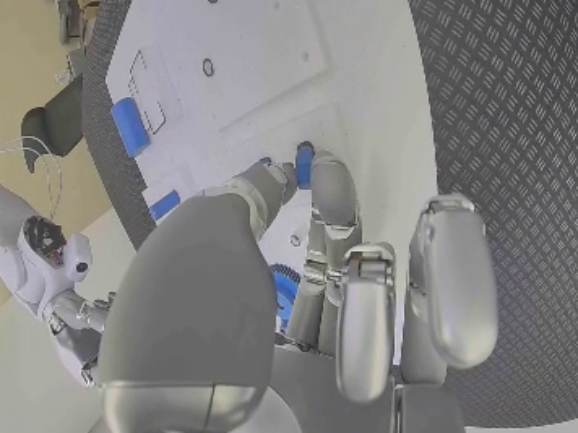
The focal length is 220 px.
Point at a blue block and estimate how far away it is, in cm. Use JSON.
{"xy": [127, 117], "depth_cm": 22.7}
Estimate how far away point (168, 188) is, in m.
0.262
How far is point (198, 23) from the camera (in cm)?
14.1
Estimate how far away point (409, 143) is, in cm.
11.0
